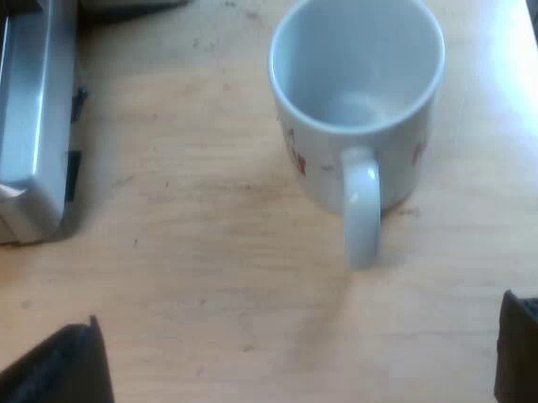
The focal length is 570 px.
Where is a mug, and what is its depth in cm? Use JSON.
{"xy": [356, 95], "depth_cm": 34.3}
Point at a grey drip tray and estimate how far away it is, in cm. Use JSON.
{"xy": [32, 142], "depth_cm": 32.0}
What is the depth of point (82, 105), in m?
0.390
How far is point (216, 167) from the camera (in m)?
0.360
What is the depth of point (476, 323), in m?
0.304
